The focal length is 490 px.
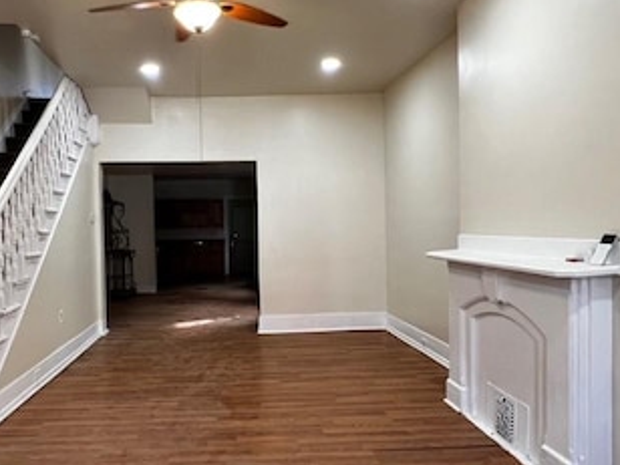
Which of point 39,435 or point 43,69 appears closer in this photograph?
point 39,435

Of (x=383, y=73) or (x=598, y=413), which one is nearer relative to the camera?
(x=598, y=413)

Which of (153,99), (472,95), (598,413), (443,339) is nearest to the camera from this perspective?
(598,413)

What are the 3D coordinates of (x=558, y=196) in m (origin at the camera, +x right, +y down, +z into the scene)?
(1.18, -0.18, 2.65)

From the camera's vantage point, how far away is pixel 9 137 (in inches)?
188

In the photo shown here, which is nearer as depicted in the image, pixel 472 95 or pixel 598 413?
pixel 598 413

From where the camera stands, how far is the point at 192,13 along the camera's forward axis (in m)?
2.66

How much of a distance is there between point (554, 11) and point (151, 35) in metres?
2.73

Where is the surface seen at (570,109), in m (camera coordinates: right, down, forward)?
(1.19, -0.58, 2.56)

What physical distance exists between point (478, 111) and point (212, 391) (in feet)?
8.93

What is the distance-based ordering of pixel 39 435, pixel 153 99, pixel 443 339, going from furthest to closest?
pixel 153 99 > pixel 443 339 > pixel 39 435

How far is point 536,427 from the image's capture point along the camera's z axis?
2642 millimetres

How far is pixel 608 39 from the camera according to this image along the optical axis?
233 cm

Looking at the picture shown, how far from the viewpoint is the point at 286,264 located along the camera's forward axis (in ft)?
19.2

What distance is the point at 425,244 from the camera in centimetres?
488

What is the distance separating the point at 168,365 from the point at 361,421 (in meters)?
2.04

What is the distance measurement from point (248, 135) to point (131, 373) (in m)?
2.98

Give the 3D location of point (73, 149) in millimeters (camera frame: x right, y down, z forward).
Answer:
(-2477, -852, 4770)

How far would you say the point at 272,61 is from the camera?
4.54 m

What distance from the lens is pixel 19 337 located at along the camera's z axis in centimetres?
329

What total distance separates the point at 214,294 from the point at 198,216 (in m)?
2.73

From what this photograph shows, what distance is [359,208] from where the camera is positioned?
6008 millimetres

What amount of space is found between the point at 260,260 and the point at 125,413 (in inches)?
111
